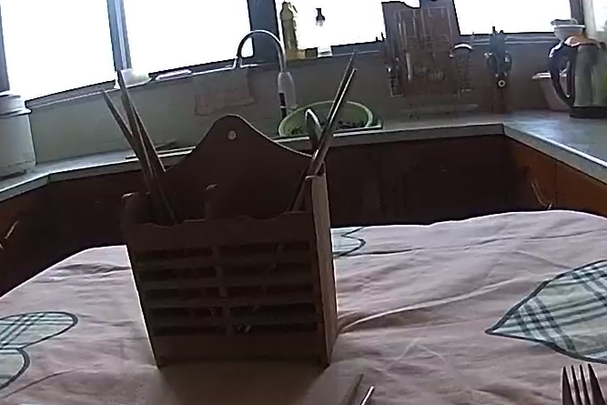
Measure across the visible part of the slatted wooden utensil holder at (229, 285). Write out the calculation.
Real size ≈ 19.2 cm
Edges: (218, 120), (237, 358)
Size in pixels = √((237 − 218)² + (358 − 120)²) = 239 px
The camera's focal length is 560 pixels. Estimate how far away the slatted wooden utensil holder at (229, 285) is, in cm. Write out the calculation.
Distance = focal length × real size ÷ size in pixels = 560 × 19.2 ÷ 239 = 45.0 cm
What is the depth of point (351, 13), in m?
2.16
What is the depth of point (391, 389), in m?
0.36
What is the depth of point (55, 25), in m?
2.33
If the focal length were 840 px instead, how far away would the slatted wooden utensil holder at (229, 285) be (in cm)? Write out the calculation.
Distance = focal length × real size ÷ size in pixels = 840 × 19.2 ÷ 239 = 67.5 cm
